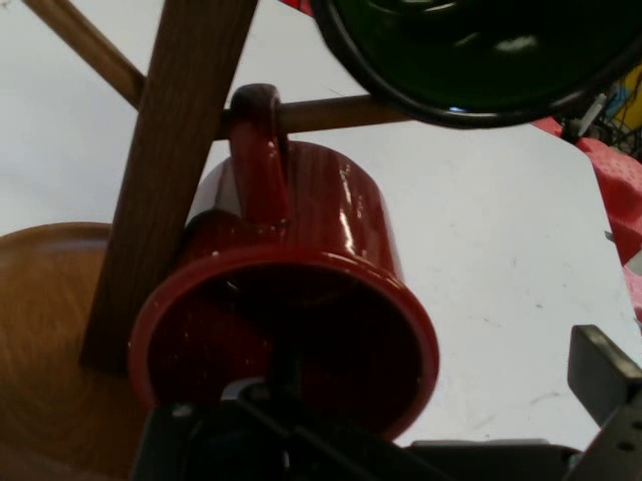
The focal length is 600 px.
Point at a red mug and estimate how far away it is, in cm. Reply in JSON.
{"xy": [291, 260], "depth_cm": 17.2}
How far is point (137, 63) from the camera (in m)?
0.492
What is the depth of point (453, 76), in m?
0.142
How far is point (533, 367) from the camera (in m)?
0.390
